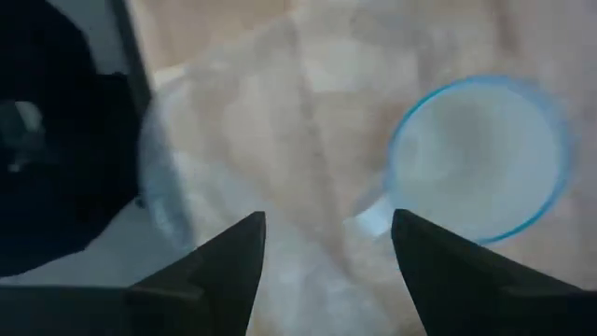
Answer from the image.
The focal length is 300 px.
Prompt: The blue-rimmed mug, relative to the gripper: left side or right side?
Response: Right

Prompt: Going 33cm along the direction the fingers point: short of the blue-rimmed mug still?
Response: No

